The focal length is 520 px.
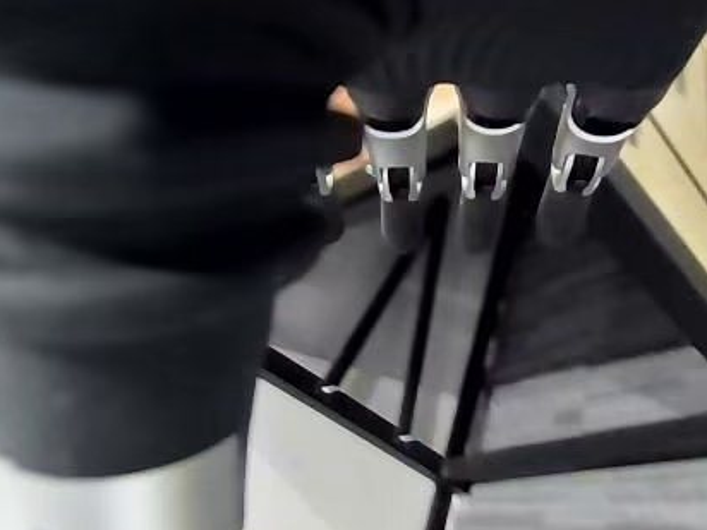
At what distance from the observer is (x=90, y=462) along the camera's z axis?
6.6 cm

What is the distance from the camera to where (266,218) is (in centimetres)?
5.9

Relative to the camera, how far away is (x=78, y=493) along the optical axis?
0.069 m

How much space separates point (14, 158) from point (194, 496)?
0.172 feet

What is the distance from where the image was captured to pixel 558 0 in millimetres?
64

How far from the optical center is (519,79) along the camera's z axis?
7.8 centimetres

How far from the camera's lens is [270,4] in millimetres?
52

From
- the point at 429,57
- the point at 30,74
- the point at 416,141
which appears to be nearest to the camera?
the point at 30,74

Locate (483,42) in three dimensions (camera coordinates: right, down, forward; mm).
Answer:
(17, -29, 69)

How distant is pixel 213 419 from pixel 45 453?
0.020 meters

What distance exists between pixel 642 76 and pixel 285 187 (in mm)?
62

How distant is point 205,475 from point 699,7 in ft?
0.312

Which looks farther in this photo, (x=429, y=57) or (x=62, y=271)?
(x=429, y=57)

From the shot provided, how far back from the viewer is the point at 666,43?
7.5 centimetres

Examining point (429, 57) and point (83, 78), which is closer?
point (83, 78)

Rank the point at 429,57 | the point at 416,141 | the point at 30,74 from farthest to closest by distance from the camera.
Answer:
the point at 416,141, the point at 429,57, the point at 30,74

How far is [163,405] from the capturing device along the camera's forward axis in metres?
0.063

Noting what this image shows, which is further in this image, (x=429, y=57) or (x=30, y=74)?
(x=429, y=57)

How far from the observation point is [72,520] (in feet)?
0.239

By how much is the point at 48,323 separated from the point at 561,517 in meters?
0.903

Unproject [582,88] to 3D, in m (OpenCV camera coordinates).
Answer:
(0.041, -0.031, 0.093)

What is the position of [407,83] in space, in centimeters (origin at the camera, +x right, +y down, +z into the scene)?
(0.8, -2.6, 7.8)
